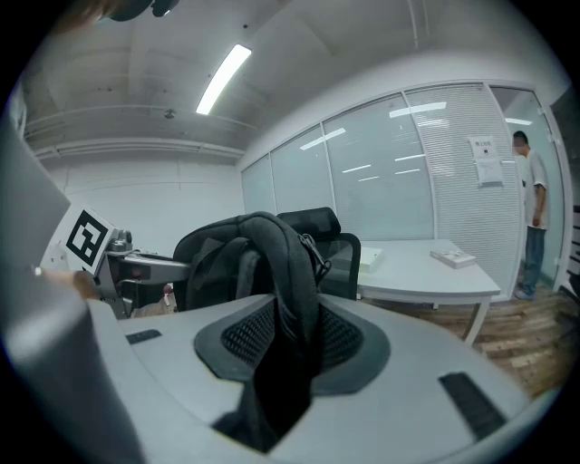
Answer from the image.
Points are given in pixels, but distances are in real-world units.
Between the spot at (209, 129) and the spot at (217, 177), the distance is 1.04 m.
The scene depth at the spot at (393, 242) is 1.14 m.
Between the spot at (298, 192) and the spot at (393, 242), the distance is 1.34 m.
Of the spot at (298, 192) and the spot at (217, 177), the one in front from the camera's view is the spot at (298, 192).
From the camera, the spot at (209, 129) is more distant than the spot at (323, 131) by 0.68 m.
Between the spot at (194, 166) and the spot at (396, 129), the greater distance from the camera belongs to the spot at (194, 166).
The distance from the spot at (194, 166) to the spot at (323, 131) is 2.53 m.
